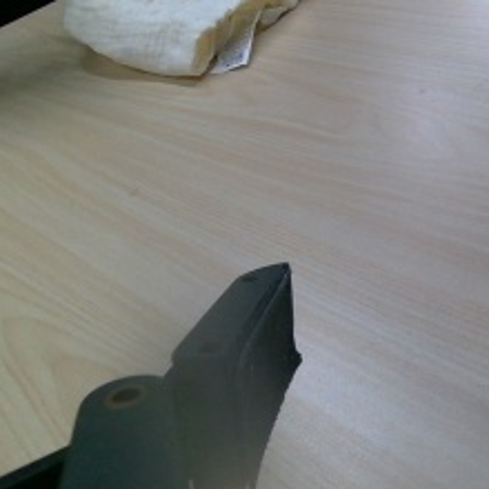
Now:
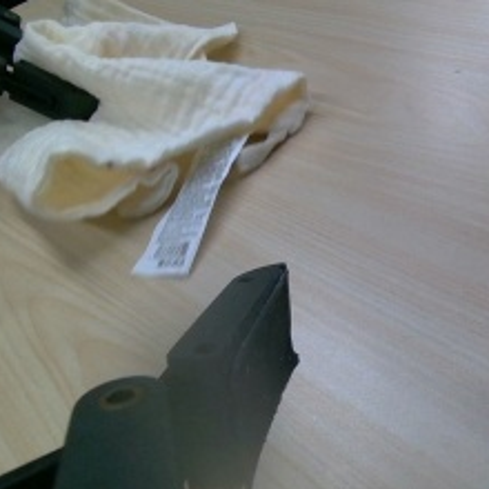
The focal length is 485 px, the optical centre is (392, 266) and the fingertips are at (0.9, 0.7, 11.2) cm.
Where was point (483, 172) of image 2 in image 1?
[445, 185]
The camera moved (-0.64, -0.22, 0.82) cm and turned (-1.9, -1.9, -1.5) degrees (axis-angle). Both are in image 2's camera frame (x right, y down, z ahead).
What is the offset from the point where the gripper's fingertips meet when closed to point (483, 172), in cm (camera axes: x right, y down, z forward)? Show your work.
Match in image 1: (445, 185)
Lens distortion: small
Corrected for the turn = (445, 185) rotated by (1.9, 1.9, 1.5) degrees = (464, 170)
Shift in x = 464 - 483 = -19 px
Pixels from centre = 464 - 392 = 72 px
Depth = (focal length * move right - pixels from centre * move ahead) / shift = (485 * (-0.64) - 72 * 0.82) / (-19) = (-310.4 - 59.04) / (-19) = -369.44 / (-19) = 19.4 cm
Right of the camera = (x - centre x) * depth / focal length = (483 - 392) * 19.4 / 485 = 3.6 cm
Down from the camera = (y - centre y) * depth / focal length = (172 - 266) * 19.4 / 485 = -3.8 cm
Offset = (right, down, depth) - fingertips = (3.6, -3.8, 19.4) - (0.9, 0.7, 11.2) = (2.7, -4.5, 8.2) cm
If I closed now, would that point be between the fingertips? no
